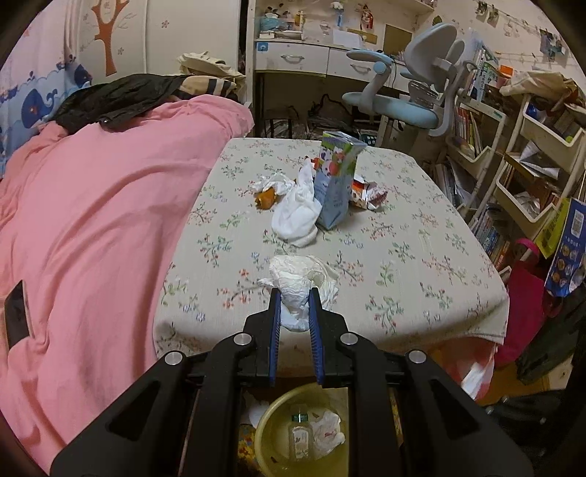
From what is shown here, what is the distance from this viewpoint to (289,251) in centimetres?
28.1

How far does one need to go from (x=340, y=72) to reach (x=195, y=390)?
1.466 metres

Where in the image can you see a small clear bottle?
(300,437)

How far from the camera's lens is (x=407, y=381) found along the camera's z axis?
0.187 feet

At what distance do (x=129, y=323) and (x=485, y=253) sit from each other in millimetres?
525

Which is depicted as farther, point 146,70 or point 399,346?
point 146,70

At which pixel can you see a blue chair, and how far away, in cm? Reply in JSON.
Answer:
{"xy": [404, 110], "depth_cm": 66.8}

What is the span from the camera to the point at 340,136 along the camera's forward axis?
25.6 cm

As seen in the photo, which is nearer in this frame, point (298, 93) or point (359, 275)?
point (359, 275)

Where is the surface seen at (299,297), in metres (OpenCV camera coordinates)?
(0.005, 0.036, 0.134)

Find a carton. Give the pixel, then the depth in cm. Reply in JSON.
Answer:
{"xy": [339, 184], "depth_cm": 28.0}

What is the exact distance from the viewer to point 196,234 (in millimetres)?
284

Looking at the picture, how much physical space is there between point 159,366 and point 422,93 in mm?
1003

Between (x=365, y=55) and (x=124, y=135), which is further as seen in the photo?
(x=365, y=55)

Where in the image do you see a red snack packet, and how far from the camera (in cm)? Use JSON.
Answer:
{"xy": [366, 191], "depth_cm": 37.6}

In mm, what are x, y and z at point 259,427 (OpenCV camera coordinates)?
(-47, 282, 247)

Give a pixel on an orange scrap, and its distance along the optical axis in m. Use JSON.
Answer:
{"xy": [266, 200], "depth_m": 0.333}

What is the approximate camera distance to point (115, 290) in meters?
0.178

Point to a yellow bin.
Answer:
(271,422)

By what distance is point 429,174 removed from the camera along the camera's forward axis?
1.022 meters

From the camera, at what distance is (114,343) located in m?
0.147

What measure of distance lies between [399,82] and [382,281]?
143.4 cm

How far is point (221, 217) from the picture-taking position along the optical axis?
0.315 m
